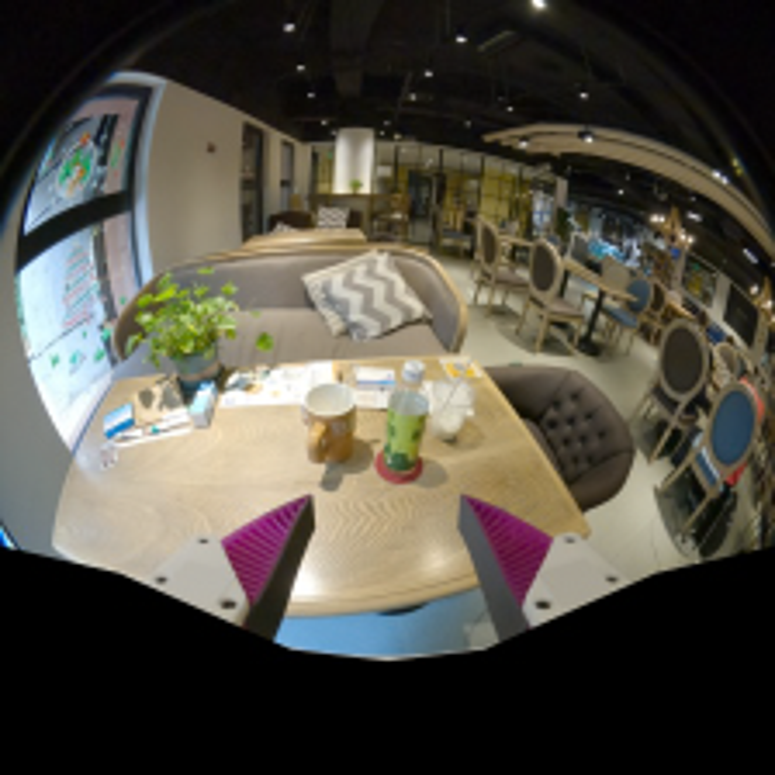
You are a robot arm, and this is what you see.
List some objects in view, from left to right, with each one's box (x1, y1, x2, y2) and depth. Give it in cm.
1. gray sofa: [114, 242, 467, 377], 142.4 cm
2. green potted plant: [125, 273, 273, 391], 55.6 cm
3. small blue box: [190, 381, 218, 429], 57.0 cm
4. white paper sheet: [218, 360, 336, 408], 71.8 cm
5. brown tufted armchair: [270, 211, 315, 232], 355.3 cm
6. orange and white mug: [301, 384, 356, 464], 54.0 cm
7. gray zigzag pillow: [315, 208, 349, 228], 358.3 cm
8. gray zigzag pillow: [322, 253, 432, 343], 138.4 cm
9. white paper sheet: [353, 388, 391, 408], 70.4 cm
10. red round coaster: [374, 453, 422, 484], 53.6 cm
11. green bottle: [384, 360, 429, 474], 44.0 cm
12. brown tufted armchair: [488, 367, 633, 512], 86.8 cm
13. green potted plant: [554, 208, 574, 246], 482.1 cm

